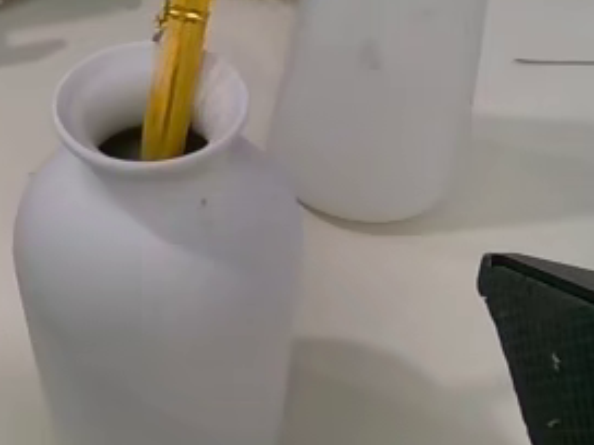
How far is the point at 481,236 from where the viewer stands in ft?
1.13

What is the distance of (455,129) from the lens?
328 millimetres

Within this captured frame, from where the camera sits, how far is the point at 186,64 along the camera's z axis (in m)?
0.20

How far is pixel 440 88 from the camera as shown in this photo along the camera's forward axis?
30.8 centimetres

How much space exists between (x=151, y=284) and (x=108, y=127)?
0.138ft

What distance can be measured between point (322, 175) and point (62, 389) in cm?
14.7

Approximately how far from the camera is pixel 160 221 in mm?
193

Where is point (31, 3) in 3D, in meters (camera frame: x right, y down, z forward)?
(-0.140, -0.117, 0.437)

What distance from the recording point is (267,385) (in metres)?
0.23

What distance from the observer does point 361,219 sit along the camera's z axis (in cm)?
34.4

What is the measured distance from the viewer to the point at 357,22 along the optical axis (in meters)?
0.29

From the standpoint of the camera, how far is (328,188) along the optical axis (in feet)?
1.11

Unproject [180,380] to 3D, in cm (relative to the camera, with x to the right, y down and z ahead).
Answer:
(-2.9, 3.9, 21.3)

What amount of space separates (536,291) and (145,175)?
108 mm

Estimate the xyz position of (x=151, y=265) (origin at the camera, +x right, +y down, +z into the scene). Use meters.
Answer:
(-0.034, 0.010, 0.196)

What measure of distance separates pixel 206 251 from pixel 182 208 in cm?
1.2
